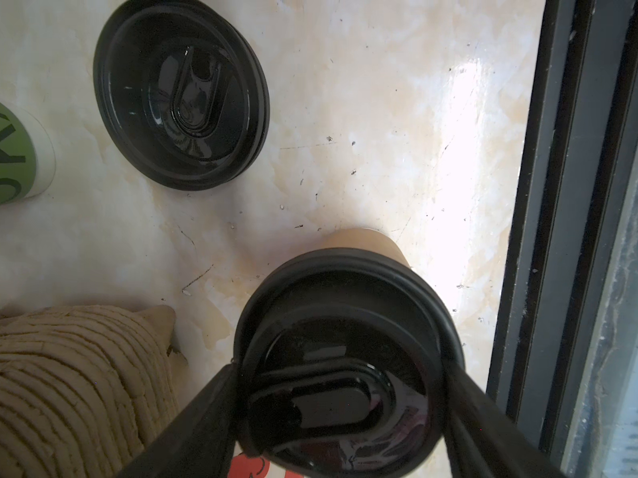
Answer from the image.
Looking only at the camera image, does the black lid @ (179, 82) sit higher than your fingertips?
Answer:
yes
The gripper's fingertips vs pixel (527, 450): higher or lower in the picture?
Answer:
higher
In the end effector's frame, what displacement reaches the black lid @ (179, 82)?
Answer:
9.1 cm to the left, 8.9 cm up, 11.3 cm forward
